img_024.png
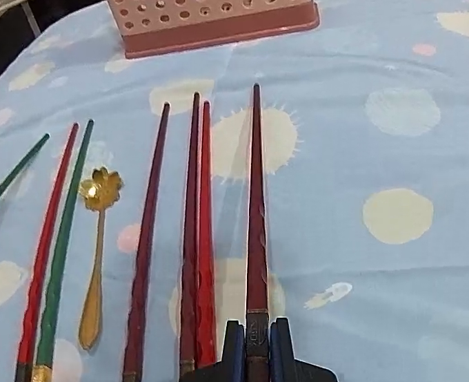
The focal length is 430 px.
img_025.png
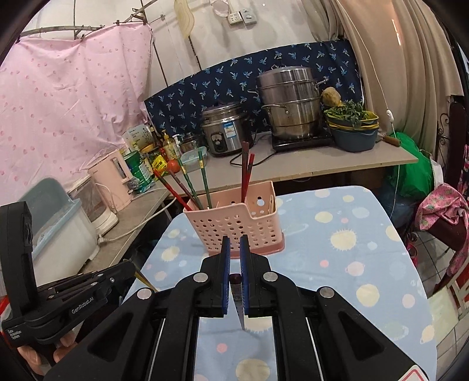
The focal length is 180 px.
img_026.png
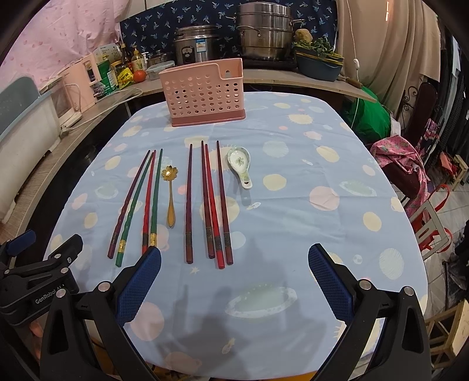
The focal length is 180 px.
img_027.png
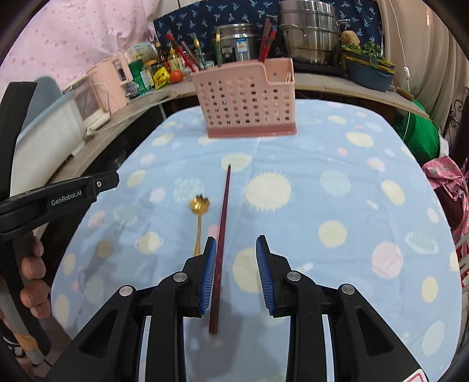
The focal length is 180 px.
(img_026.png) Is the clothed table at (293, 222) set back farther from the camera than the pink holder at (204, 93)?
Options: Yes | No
No
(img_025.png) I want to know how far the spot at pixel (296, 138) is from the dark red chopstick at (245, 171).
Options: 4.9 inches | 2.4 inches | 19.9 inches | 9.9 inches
19.9 inches
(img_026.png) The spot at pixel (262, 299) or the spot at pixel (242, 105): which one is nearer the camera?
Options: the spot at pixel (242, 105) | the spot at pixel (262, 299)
the spot at pixel (262, 299)
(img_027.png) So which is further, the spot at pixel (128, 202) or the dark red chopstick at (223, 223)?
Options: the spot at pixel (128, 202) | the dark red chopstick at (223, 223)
the spot at pixel (128, 202)
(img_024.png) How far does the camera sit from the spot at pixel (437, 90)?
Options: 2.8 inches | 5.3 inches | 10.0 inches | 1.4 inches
10.0 inches
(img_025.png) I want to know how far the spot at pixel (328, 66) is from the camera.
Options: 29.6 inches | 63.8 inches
29.6 inches
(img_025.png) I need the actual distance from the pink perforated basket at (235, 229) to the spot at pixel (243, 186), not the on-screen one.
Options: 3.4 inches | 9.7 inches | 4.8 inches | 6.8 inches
3.4 inches
